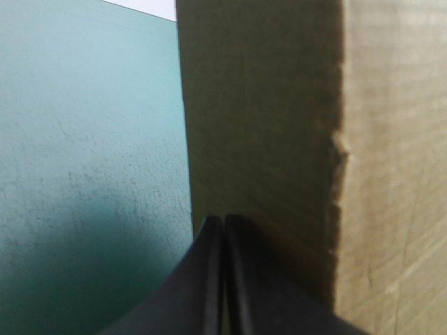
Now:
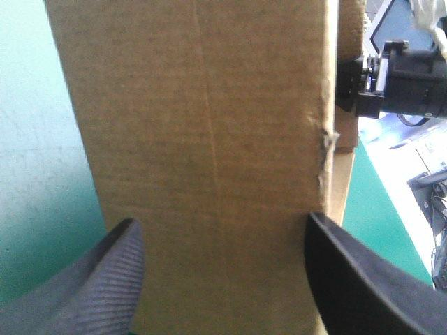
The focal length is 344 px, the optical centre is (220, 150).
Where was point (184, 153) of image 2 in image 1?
moved
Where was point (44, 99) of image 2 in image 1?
[28, 130]
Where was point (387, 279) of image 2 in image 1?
on the gripper
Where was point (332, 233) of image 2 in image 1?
on the gripper
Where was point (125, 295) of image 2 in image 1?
on the gripper
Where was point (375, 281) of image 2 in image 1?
on the gripper
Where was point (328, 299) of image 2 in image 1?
on the gripper
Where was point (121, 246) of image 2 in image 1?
on the gripper
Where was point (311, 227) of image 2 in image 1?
on the gripper
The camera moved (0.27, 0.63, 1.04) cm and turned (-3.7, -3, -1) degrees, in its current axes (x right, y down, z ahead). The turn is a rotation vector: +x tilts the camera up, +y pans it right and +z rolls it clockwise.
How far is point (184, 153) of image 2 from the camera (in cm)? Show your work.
In image 1: it moved, so can't triangulate
Depth by eye ≈ 12.3 cm
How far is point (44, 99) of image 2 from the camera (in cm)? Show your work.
In image 1: (28, 130)
Lens distortion: small
With the camera's turn undone = (28, 130) rotated by (3.7, 3, 1) degrees = (50, 105)
Parallax in x = 50 − 44 = 6 px, too small to triangulate
Depth by eye ≈ 39.3 cm
